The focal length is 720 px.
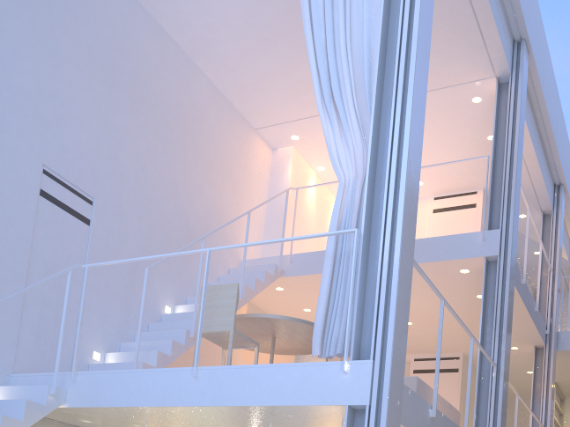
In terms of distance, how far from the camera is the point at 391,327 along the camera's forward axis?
258 centimetres

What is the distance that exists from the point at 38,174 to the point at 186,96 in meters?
1.50

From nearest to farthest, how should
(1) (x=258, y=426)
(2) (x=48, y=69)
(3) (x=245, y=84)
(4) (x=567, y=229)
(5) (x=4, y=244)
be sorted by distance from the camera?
(1) (x=258, y=426)
(5) (x=4, y=244)
(2) (x=48, y=69)
(3) (x=245, y=84)
(4) (x=567, y=229)

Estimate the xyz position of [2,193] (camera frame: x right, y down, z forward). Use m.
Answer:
(-1.32, -0.08, 3.59)

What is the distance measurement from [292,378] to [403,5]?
4.84 ft

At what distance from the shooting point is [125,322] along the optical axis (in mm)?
4179

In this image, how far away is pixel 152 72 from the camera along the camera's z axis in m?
4.81

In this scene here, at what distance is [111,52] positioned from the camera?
177 inches

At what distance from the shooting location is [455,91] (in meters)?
5.23

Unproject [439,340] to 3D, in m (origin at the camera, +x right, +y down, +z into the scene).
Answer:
(0.69, 0.54, 3.24)

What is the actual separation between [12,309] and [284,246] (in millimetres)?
2539

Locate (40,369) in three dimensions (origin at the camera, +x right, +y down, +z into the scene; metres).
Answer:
(-1.22, 0.74, 3.56)

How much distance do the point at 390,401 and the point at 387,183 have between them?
815 millimetres

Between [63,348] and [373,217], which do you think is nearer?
[373,217]

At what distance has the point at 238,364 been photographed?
518 centimetres

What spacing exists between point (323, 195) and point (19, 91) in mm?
3080

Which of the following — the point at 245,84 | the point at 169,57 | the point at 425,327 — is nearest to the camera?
the point at 169,57

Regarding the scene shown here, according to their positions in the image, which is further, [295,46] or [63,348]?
[295,46]

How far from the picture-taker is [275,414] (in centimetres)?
282

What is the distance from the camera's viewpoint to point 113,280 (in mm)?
4152

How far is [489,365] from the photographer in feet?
14.1

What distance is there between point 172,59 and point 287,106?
0.91 m

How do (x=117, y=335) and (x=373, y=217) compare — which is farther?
(x=117, y=335)
